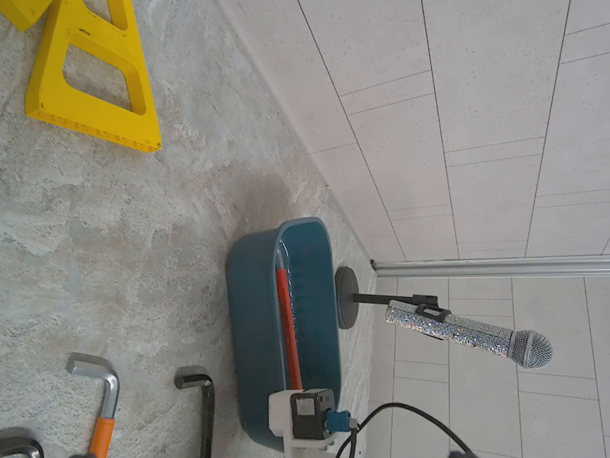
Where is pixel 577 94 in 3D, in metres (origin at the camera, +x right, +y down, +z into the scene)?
(0.326, -0.149, 0.489)

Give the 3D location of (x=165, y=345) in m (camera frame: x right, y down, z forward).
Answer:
(-0.117, 0.092, 0.296)

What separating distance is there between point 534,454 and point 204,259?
76.7cm

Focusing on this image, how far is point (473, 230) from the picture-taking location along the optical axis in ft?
2.60

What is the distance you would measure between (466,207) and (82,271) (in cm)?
66.7

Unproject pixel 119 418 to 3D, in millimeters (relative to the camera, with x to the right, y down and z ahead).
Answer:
(-135, 129, 251)

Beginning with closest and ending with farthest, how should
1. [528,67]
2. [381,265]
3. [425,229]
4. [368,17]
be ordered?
[368,17] < [528,67] < [425,229] < [381,265]

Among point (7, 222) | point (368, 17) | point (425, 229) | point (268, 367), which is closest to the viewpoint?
point (7, 222)

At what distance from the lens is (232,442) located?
0.37 metres

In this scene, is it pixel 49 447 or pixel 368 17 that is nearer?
pixel 49 447

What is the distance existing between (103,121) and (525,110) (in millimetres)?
505

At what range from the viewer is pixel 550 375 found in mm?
781

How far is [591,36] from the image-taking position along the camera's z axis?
0.42m

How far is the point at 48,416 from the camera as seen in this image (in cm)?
20.6

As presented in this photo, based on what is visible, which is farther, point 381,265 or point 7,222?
point 381,265

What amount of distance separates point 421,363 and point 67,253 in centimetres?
81.5

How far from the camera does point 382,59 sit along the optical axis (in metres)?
0.47

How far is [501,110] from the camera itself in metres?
0.52

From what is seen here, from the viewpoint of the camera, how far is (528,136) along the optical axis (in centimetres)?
55.7

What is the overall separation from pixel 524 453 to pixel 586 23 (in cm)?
70.2

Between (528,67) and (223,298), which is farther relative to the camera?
(528,67)

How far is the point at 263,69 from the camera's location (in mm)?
504

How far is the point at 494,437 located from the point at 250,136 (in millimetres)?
747
